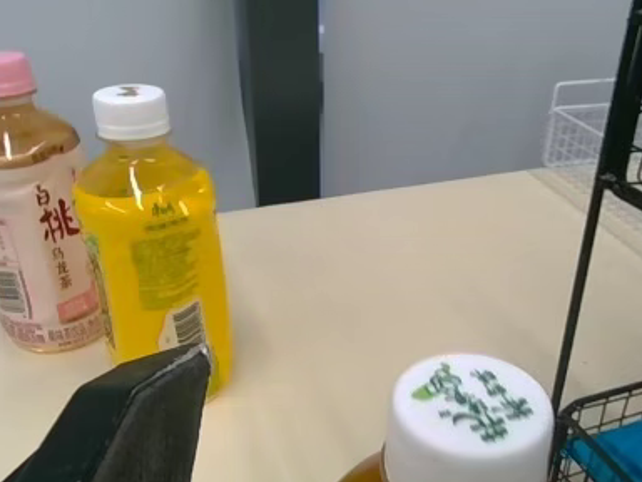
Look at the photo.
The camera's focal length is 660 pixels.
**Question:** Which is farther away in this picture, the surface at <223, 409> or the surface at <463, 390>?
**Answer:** surface at <223, 409>

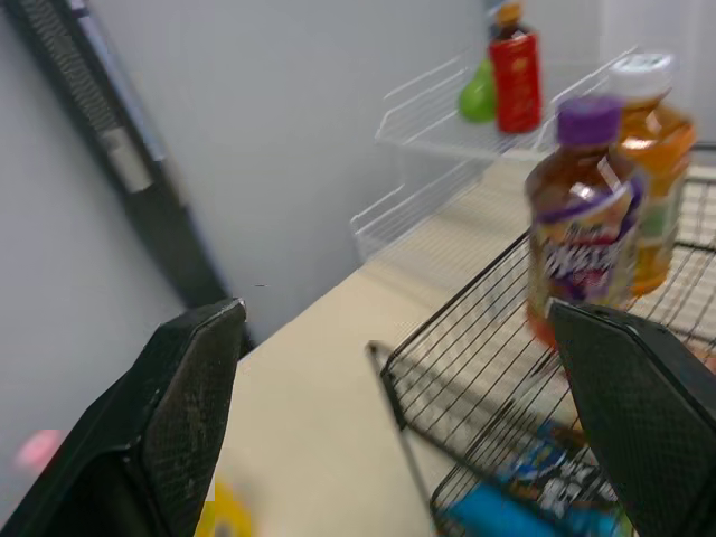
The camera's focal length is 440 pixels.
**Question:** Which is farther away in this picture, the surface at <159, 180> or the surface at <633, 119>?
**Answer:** surface at <159, 180>

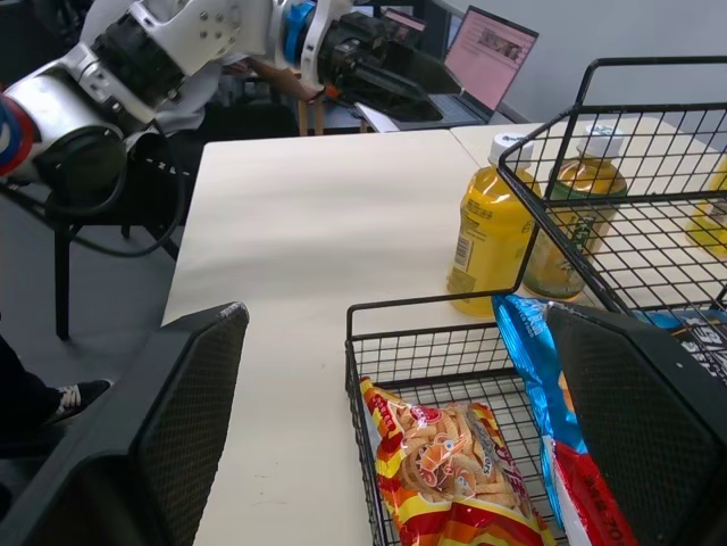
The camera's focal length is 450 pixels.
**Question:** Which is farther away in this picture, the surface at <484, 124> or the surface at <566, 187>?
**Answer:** surface at <484, 124>

